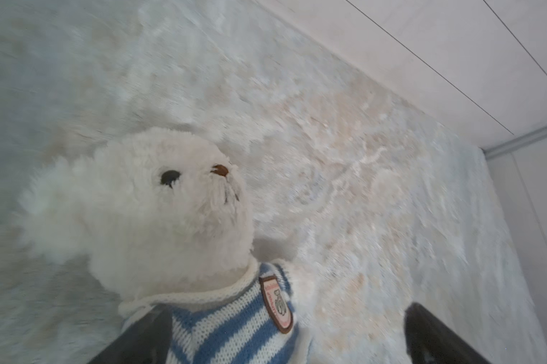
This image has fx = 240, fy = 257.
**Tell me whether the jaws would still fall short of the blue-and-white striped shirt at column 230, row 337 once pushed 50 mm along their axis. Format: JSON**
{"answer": false}

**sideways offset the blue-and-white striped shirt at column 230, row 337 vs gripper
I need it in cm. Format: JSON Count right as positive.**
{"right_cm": -3.4}

